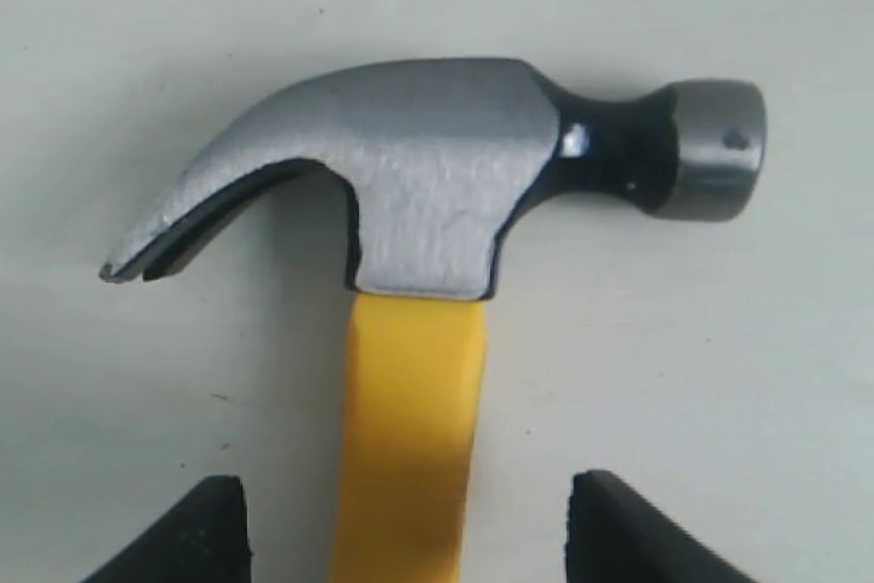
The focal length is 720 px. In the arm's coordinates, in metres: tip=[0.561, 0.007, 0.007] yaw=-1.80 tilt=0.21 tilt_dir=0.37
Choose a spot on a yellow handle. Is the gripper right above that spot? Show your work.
Yellow handle: at (403, 488)
Where the gripper would land: (412, 519)
Gap right in the image ≈ -0.002 m
Gap up in the image ≈ 0.006 m
Image right, in the arm's axes = (cos(yaw), sin(yaw)) = (cos(-1.80), sin(-1.80)) = (-0.227, -0.974)
Image up, in the arm's axes = (-sin(yaw), cos(yaw)) = (0.974, -0.227)
Move = gap right · image right + gap up · image up = -0.002 · (-0.227, -0.974) + 0.006 · (0.974, -0.227) = (0.006, 0.001) m
Target = tip + move = (0.561, 0.007) + (0.006, 0.001) = (0.567, 0.008) m
Distance to move = √(0.006² + 0.001²) = 0.006 m
Lined up (within 0.02 m)? 0.006 < 0.02, so yes
